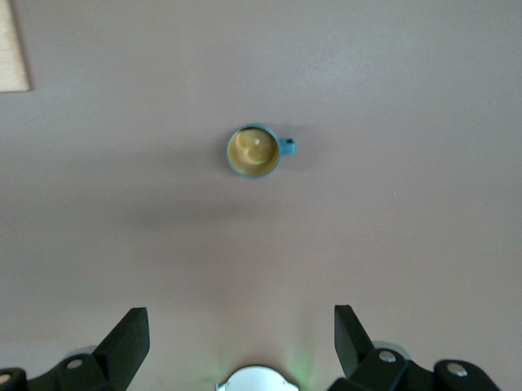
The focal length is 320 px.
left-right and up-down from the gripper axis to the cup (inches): right 0.1; up 3.8
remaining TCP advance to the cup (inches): 16.3
